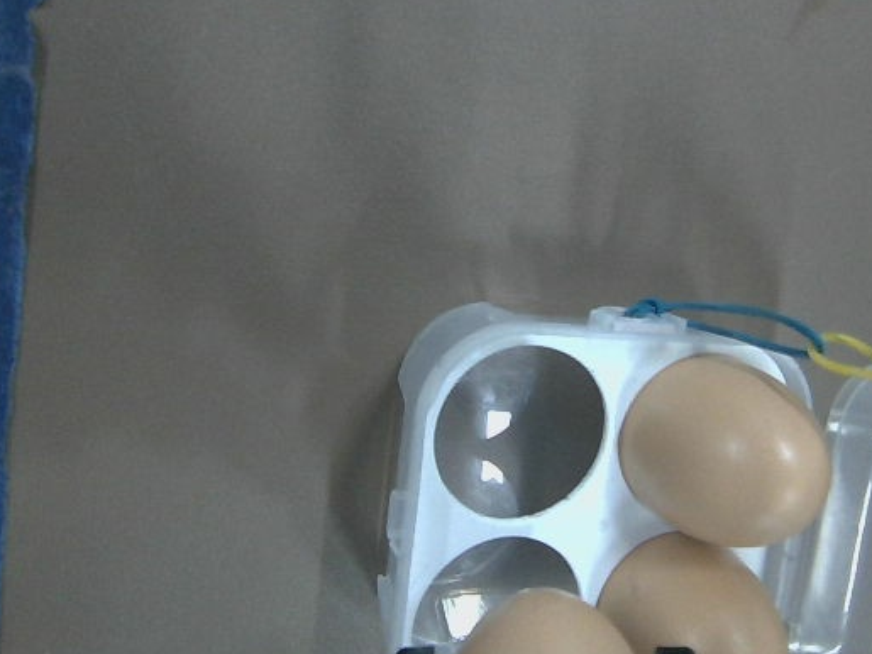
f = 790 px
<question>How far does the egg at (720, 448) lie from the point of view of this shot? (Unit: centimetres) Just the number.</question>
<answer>17.1</answer>
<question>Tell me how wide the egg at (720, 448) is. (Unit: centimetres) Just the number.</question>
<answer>4.6</answer>
